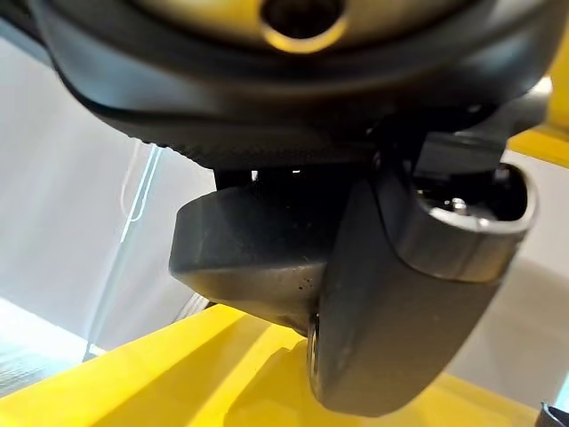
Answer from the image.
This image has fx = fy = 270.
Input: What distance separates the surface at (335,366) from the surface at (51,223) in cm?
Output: 110.5 centimetres
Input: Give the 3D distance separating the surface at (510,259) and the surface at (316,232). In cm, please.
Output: 4.3 centimetres
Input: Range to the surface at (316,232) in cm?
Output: 7.5 centimetres
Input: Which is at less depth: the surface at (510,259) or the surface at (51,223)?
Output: the surface at (510,259)
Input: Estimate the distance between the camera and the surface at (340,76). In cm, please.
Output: 4.5 centimetres
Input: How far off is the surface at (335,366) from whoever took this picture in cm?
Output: 7.5 centimetres
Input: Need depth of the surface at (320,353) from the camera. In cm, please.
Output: 8.0 centimetres
